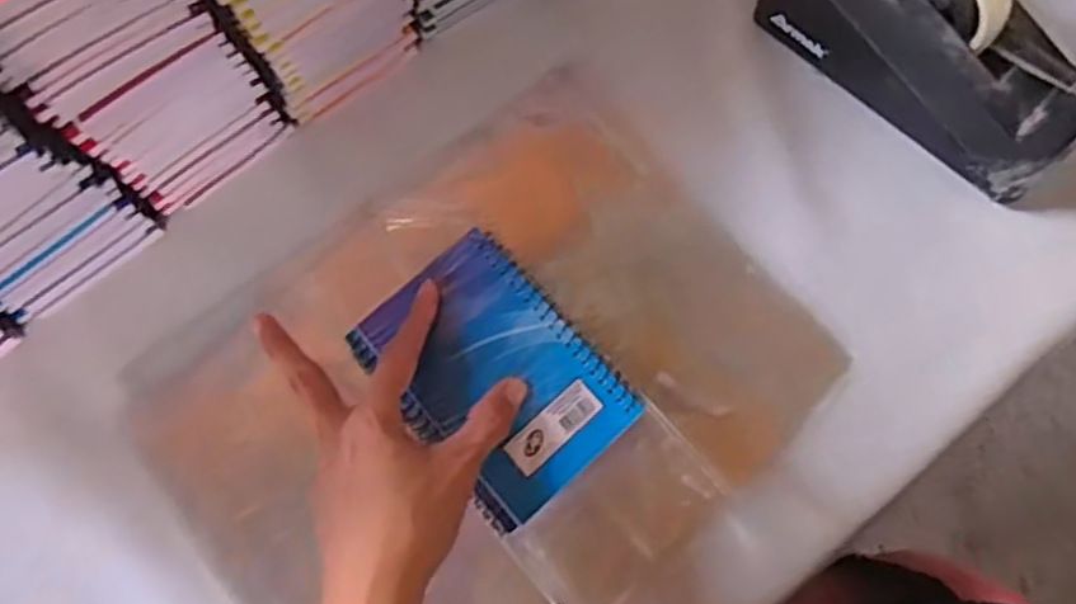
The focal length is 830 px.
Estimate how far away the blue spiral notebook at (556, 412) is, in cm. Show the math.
Edges: (411, 279), (580, 477)
Real size ≈ 13.3 cm
Apparent size = √((580 − 411)² + (477 − 279)²) = 260 px
Distance = focal length × real size ÷ apparent size = 830 × 13.3 ÷ 260 = 42.5 cm
